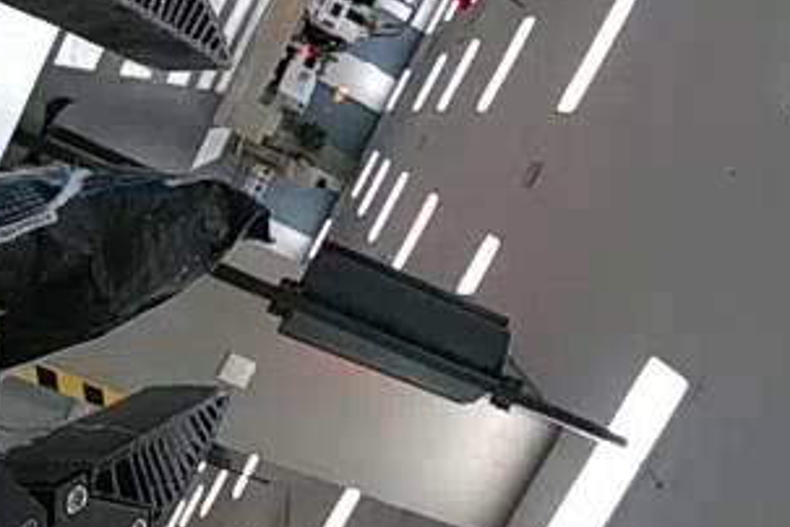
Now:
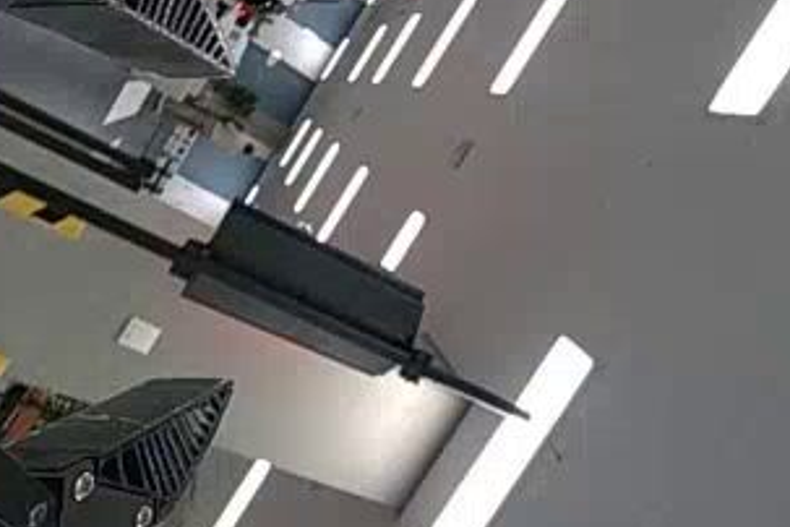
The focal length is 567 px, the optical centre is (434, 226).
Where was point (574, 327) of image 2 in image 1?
[663, 345]
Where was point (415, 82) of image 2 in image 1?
[480, 106]
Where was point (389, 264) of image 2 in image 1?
[466, 290]
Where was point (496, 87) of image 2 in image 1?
[563, 106]
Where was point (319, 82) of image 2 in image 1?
[384, 113]
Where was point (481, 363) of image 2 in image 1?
[567, 387]
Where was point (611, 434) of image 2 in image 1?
[714, 459]
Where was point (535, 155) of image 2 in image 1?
[609, 172]
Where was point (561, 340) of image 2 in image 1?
[652, 361]
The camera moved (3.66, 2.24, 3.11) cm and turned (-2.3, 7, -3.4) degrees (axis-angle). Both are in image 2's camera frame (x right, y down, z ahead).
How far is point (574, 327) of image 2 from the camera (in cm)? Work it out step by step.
Match in image 1: (663, 345)
Lens distortion: small
Corrected for the turn = (663, 345) rotated by (2.3, -7, 3.4) degrees = (578, 328)
Disparity in x = 578 − 574 = 4 px, too small to triangulate
Depth by eye ≈ 248.0 cm
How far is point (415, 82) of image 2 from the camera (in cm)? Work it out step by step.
Match in image 1: (480, 106)
Lens distortion: small
Corrected for the turn = (480, 106) rotated by (2.3, -7, 3.4) degrees = (419, 83)
Disparity in x = 419 − 415 = 4 px, too small to triangulate
Depth by eye ≈ 647.1 cm
